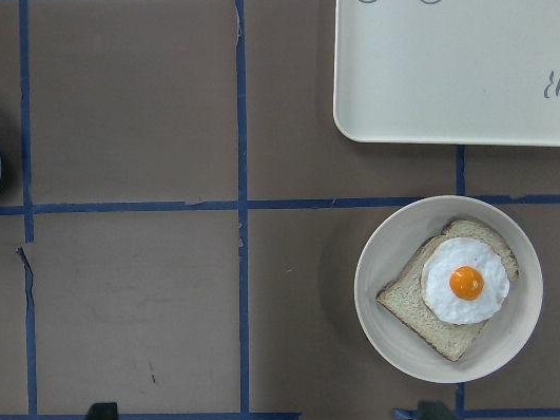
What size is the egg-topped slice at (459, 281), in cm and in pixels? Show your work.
Actual size ≈ 9.2 cm
Opposite edges: (421, 281), (508, 281)
Size in the image = 508 - 421 = 87 px
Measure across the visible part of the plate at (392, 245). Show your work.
Actual size ≈ 19.8 cm
Opposite edges: (448, 195), (448, 382)
Size in the image = 382 - 195 = 187 px
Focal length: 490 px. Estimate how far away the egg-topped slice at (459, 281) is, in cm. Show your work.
Depth = focal length × actual size / size in the image = 490 × 9.2 / 87 = 51.8 cm
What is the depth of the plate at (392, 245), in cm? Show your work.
Depth = focal length × actual size / size in the image = 490 × 19.8 / 187 = 51.9 cm
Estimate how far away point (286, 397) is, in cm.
54.7
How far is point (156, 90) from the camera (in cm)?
54.0
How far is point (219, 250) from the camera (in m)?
0.544
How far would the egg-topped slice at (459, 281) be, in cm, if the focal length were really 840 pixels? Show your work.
Depth = focal length × actual size / size in the image = 840 × 9.2 / 87 = 88.8 cm
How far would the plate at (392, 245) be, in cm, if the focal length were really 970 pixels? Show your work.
Depth = focal length × actual size / size in the image = 970 × 19.8 / 187 = 102.7 cm
